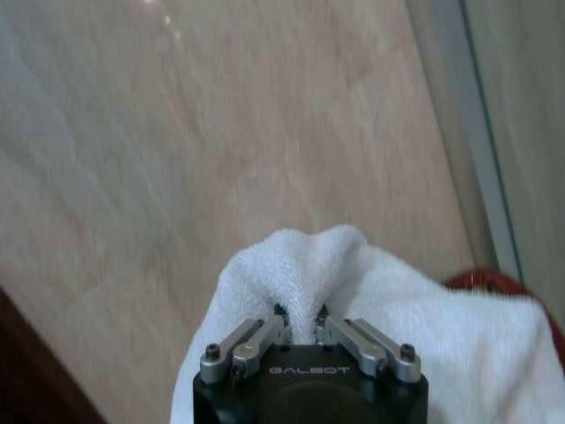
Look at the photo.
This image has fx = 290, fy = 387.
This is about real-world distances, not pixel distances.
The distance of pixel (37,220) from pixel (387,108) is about 18.2 in.
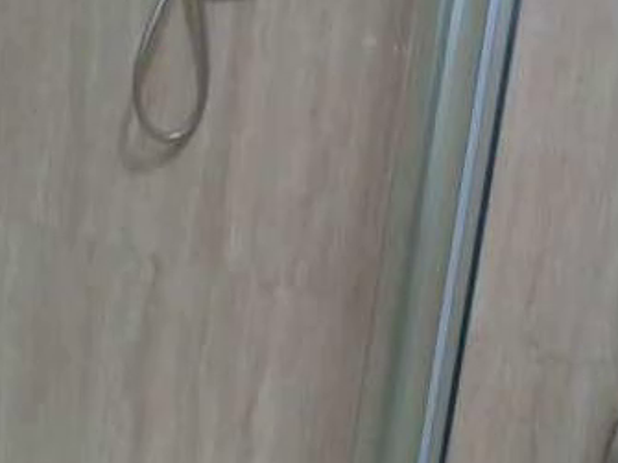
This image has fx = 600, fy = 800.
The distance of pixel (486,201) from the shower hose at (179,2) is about 23.8 in.
